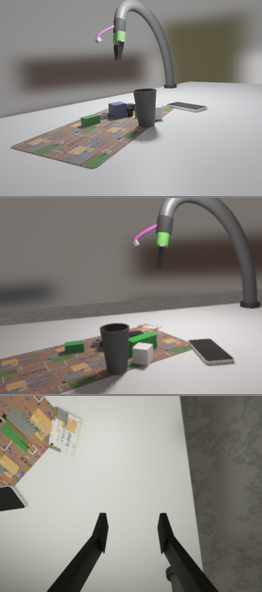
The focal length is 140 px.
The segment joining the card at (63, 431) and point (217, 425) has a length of 98 cm.
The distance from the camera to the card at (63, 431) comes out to 29 cm.
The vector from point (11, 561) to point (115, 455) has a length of 64 cm.
